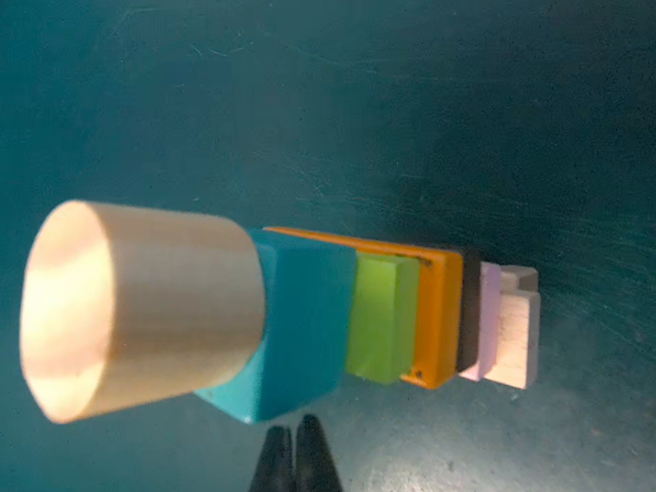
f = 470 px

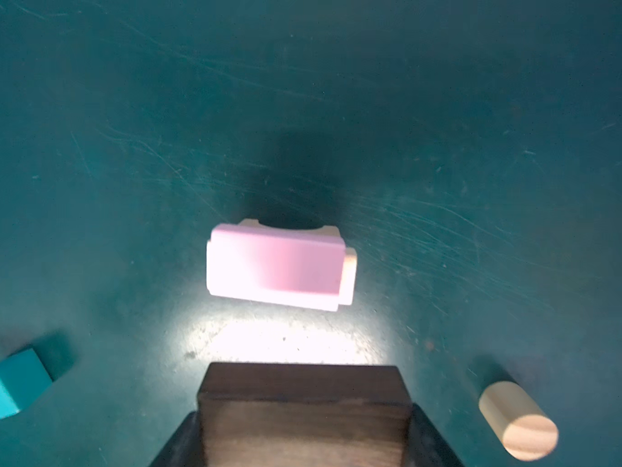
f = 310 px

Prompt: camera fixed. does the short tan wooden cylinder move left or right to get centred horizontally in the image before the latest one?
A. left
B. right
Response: B.

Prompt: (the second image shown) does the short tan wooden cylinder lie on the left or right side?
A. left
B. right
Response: B.

